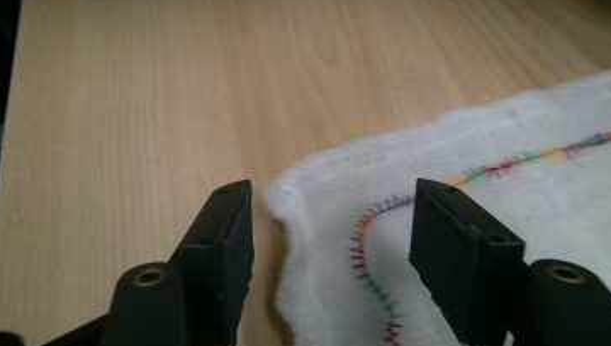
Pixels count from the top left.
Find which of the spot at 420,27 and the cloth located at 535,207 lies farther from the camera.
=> The spot at 420,27.
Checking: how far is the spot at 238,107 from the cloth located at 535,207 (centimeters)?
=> About 14.4 centimeters.
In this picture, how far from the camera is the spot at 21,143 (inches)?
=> About 6.7 inches.
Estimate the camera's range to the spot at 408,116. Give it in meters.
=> About 0.186 meters.
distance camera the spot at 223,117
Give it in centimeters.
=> About 18.1 centimeters.
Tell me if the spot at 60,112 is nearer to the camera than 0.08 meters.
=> Nope.
